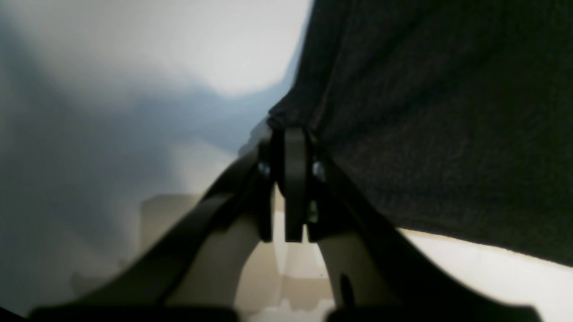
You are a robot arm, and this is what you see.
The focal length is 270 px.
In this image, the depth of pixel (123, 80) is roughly 7.0 in.
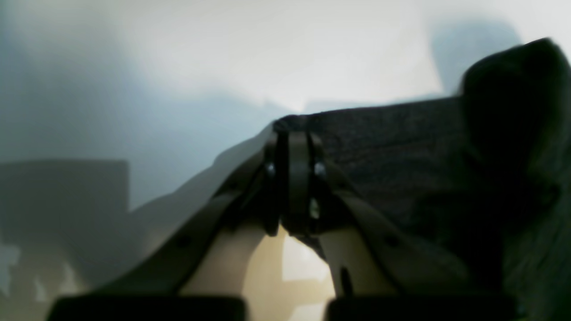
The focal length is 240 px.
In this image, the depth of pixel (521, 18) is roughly 6.5 in.
